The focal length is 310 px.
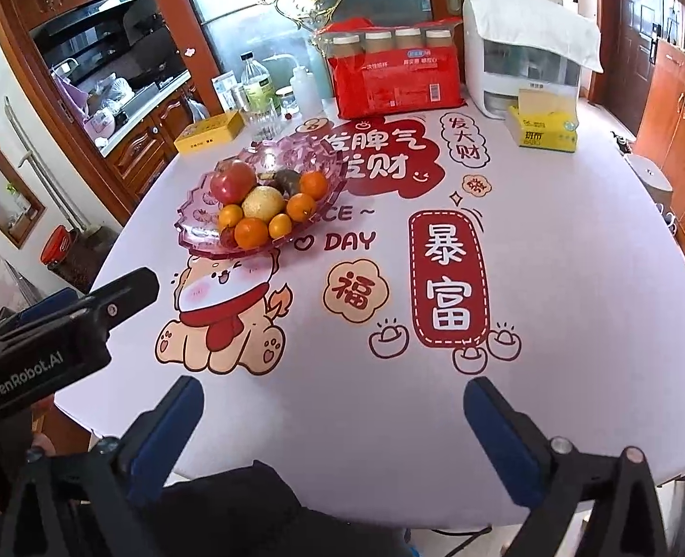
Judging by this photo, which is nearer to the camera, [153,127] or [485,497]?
[485,497]

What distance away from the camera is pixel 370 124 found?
61.3 centimetres

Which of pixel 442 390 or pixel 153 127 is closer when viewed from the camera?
pixel 442 390

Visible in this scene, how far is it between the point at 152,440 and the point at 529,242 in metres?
0.449

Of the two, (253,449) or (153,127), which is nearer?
(253,449)

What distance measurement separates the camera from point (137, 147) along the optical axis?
1.305m

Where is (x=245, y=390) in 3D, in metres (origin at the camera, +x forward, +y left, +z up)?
(0.331, 0.112, -0.130)

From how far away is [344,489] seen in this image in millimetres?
253

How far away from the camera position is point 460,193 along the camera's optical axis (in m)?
0.447

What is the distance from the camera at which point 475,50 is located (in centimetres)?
46.3

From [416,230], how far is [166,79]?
220.8cm

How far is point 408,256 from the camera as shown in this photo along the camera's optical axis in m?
0.396

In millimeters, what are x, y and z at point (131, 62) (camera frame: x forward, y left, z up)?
(1509, 1585, 1677)

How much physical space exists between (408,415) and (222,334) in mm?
252

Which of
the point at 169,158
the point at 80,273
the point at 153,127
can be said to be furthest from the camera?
the point at 169,158

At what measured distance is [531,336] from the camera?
0.302 meters

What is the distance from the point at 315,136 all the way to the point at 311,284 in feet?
1.284

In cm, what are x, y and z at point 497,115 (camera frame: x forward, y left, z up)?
(55.3, -34.3, 36.2)

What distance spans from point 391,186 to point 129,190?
1422 millimetres

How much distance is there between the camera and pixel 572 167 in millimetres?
444

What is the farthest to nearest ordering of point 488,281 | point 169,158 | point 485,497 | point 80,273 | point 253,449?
point 169,158 → point 80,273 → point 488,281 → point 253,449 → point 485,497

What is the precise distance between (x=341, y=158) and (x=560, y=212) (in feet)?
1.165

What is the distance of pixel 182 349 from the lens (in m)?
0.378
